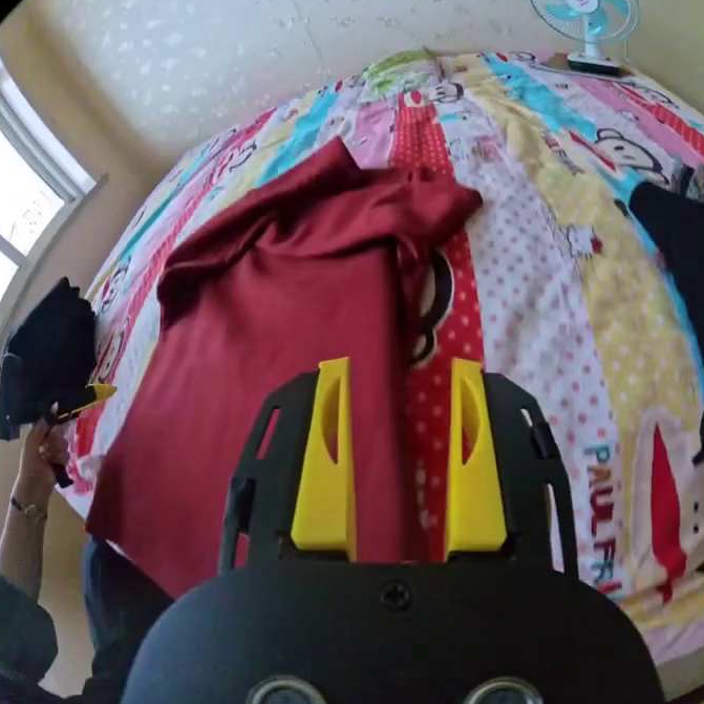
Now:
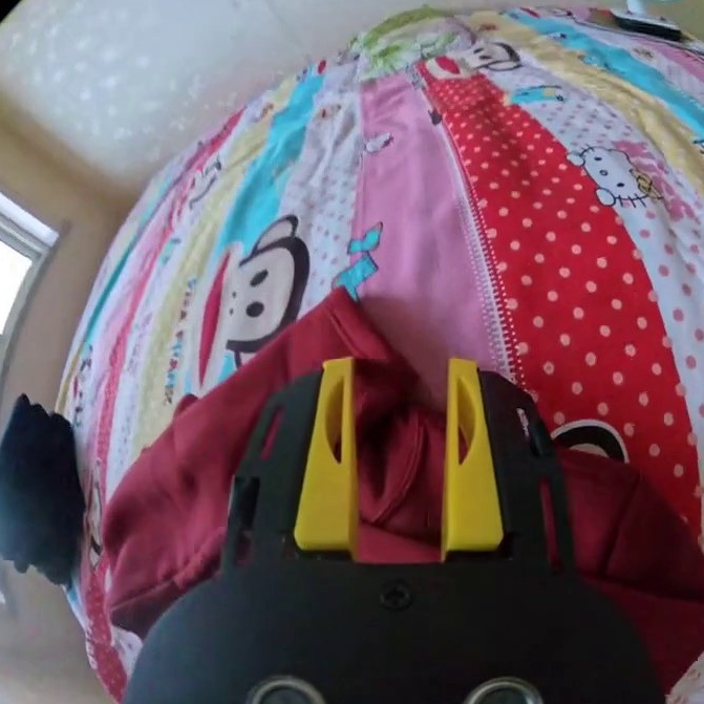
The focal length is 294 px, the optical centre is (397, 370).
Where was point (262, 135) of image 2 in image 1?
[289, 131]
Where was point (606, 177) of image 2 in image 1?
[459, 152]
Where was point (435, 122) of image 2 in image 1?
[391, 132]
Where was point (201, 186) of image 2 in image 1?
[240, 158]
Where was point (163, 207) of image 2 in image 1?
[203, 171]
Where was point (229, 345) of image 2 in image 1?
hidden
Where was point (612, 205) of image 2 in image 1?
[453, 161]
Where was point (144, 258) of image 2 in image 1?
[186, 201]
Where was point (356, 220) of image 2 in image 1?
hidden
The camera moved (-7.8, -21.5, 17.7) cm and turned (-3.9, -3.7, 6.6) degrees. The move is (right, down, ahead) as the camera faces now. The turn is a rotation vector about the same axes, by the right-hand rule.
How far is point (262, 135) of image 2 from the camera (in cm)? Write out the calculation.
Same point in image 1: (289, 131)
Lens distortion: too large to triangulate
Depth by eye ≈ 42.0 cm
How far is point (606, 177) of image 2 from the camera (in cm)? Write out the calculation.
Same point in image 1: (459, 152)
Lens distortion: too large to triangulate
Depth by eye ≈ 15.5 cm
